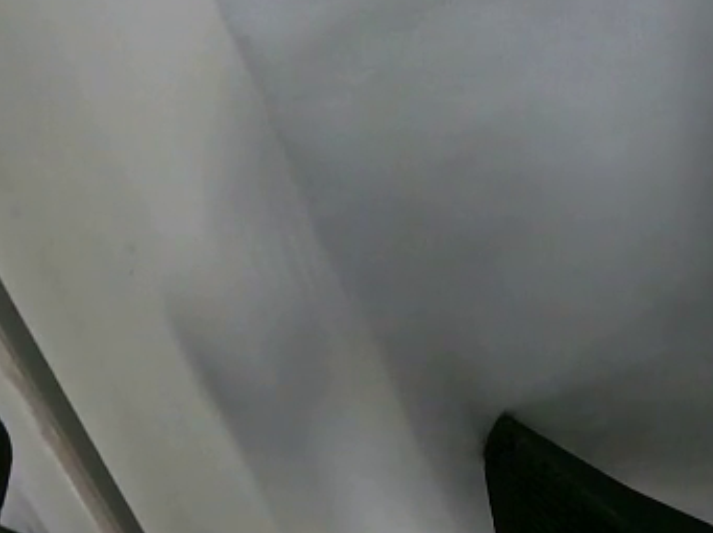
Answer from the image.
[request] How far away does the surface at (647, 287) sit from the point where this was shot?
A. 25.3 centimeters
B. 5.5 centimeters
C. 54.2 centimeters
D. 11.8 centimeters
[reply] D
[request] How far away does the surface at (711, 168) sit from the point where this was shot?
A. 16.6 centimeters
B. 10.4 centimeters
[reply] B
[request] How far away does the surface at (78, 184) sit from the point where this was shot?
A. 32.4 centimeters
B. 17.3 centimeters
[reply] B
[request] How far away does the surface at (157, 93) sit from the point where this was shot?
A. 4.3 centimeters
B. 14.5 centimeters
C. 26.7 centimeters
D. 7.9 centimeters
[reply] B
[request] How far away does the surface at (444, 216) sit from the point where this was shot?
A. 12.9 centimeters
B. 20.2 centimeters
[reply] A
